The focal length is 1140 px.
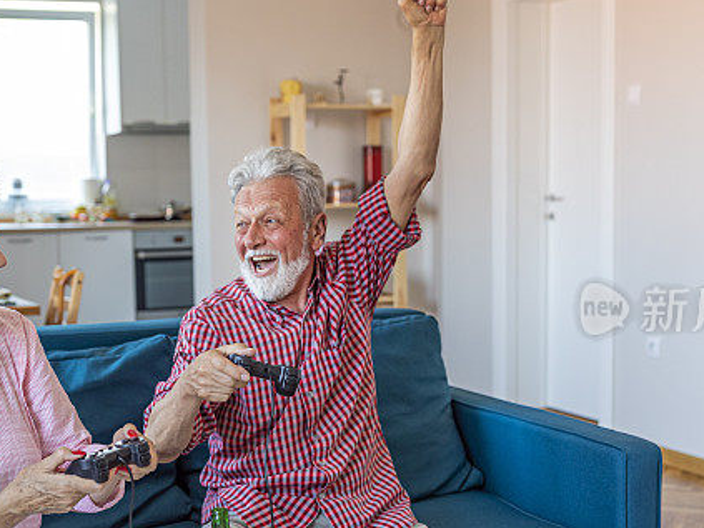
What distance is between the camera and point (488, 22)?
5.94 m

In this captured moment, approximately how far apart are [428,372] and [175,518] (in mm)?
680

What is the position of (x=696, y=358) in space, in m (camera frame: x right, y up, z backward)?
(1.38, -0.38, -4.66)

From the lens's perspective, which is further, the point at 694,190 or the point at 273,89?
the point at 273,89

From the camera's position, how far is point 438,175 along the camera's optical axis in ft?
21.3

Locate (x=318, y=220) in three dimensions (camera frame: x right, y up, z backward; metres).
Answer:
(-0.07, 0.09, -2.28)

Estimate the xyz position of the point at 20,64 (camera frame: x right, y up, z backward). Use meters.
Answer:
(-2.35, 1.42, -8.00)

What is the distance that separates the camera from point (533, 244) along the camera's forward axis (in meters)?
5.88

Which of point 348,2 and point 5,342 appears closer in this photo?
point 5,342

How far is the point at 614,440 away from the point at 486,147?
3.88 m

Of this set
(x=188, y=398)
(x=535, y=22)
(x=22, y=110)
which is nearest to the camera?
(x=188, y=398)

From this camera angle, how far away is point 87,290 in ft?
23.8

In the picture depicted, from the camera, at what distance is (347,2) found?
6389mm

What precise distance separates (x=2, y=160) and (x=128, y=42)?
51.5 inches

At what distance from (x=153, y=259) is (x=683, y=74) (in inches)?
151

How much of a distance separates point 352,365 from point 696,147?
284 centimetres

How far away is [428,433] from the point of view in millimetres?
2539

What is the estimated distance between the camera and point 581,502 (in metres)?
2.27

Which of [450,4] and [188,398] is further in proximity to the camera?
[450,4]

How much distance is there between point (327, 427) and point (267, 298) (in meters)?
0.27

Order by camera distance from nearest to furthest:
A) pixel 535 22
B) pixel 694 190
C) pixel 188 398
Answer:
pixel 188 398, pixel 694 190, pixel 535 22

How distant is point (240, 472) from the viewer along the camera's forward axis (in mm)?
2120

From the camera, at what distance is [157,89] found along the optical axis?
771 cm
